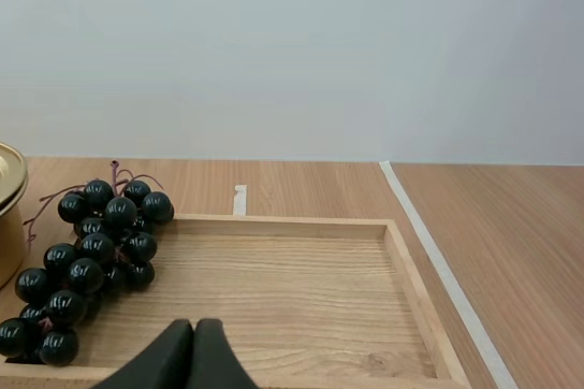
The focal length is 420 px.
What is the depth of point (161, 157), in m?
0.48
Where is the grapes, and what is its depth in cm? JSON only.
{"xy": [91, 265], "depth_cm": 23.8}
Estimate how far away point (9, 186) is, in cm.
28.5
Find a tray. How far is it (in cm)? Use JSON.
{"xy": [326, 298], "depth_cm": 29.0}
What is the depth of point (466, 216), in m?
0.39
